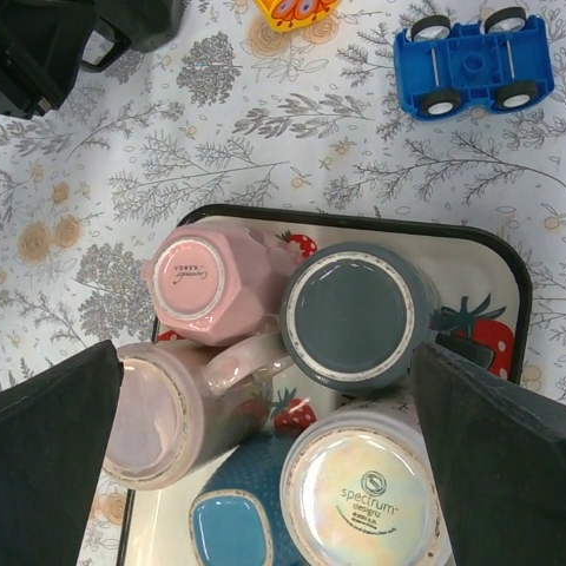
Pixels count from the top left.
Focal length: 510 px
If y coordinates were measured upward from the bottom edge of the photo, which of the pink mug @ (218, 270) or the blue mug @ (235, 513) would have the larger y?
the pink mug
Stitching this image onto the left end of a panorama, would the tray @ (475, 268) sit nearer the stitch line than the far edge?
yes
